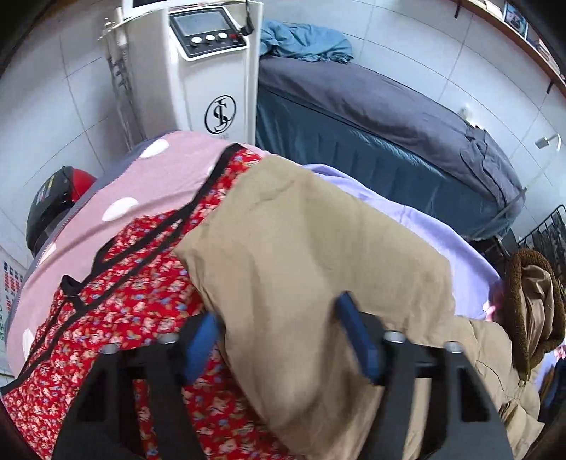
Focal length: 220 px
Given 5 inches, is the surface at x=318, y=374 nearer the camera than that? Yes
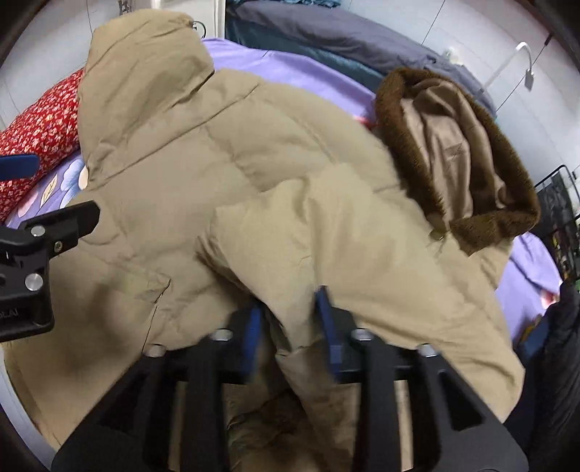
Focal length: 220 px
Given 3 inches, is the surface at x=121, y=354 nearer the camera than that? No
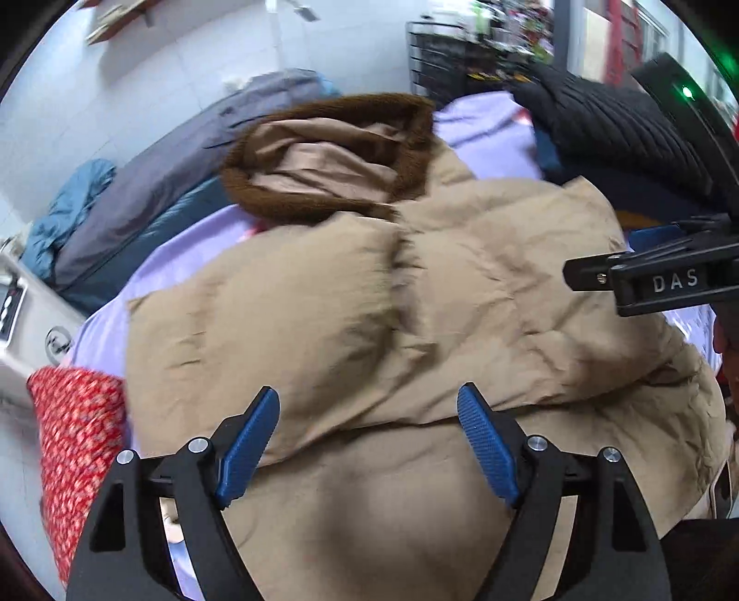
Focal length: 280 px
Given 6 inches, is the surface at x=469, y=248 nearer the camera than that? No
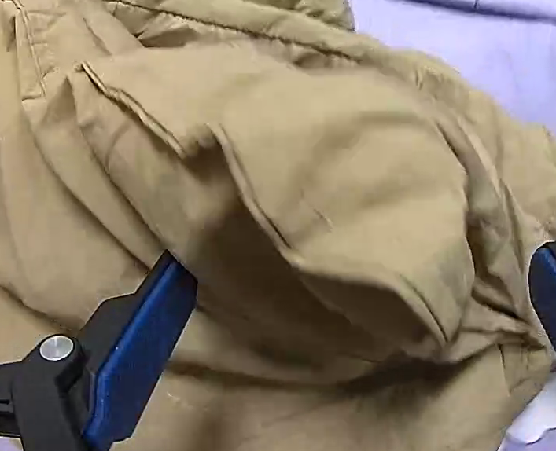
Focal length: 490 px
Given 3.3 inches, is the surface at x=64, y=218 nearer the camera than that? No
